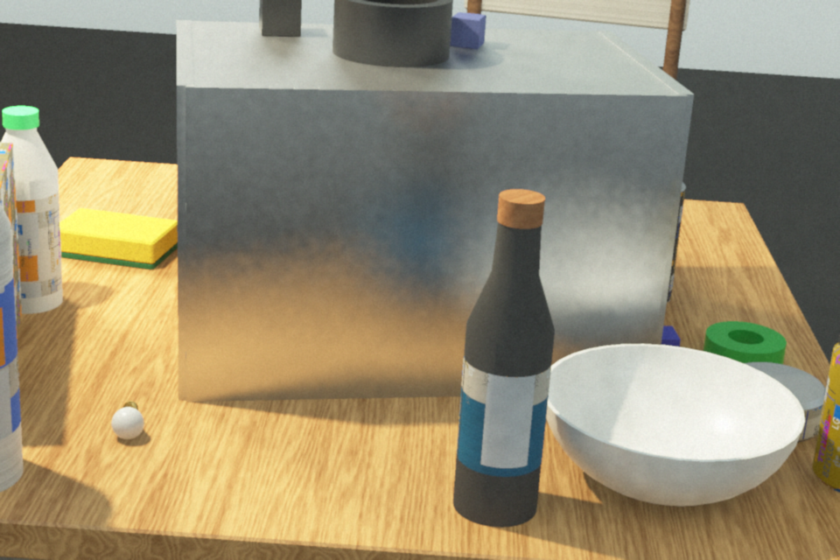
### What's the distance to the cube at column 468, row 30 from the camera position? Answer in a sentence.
The picture puts the cube at column 468, row 30 at a depth of 121.0 cm.

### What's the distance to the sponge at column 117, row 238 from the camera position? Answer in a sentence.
The picture puts the sponge at column 117, row 238 at a depth of 138.5 cm.

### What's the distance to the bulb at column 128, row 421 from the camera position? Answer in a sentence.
The picture puts the bulb at column 128, row 421 at a depth of 105.6 cm.

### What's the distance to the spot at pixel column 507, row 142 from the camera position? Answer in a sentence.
The picture puts the spot at pixel column 507, row 142 at a depth of 109.3 cm.

